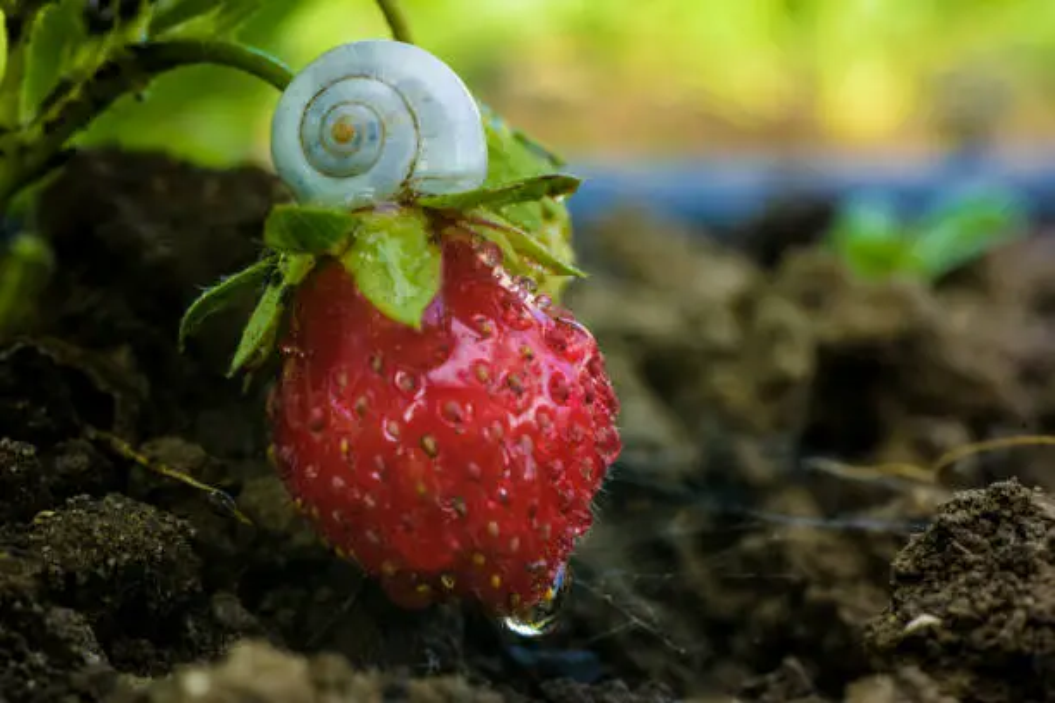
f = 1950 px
Q: How far would I have to move to get from the white snail shell at pixel <378, 128> to the red strawberry at pixel <445, 433> in a straight line?
A: about 2.3 centimetres
Q: Quick one: depth of the red strawberry at pixel <445, 433>?
A: about 14.3 centimetres
Q: What's the z-distance of the white snail shell at pixel <378, 128> from the camera?
A: about 14.4 centimetres
Q: Estimate depth: the green calyx at pixel <380, 254>.
A: about 14.3 centimetres
Q: The green leaf at pixel <505, 193> — depth?
A: about 14.2 centimetres
Q: Let me know the depth of the point at <443, 578>.
A: about 14.6 centimetres
Q: how about the point at <454, 114>, is it farther than 6 centimetres from the camera
A: yes
Q: camera to the point at <459, 586> distance pls
A: about 14.7 centimetres
